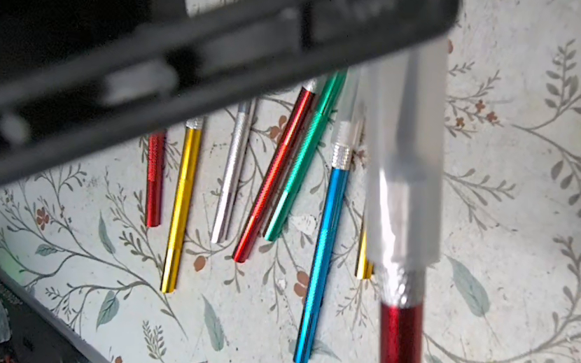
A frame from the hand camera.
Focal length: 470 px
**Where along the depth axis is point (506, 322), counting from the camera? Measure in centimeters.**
16.9cm

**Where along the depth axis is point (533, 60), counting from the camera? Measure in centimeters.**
16.2cm

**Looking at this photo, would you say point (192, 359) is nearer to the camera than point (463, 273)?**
no

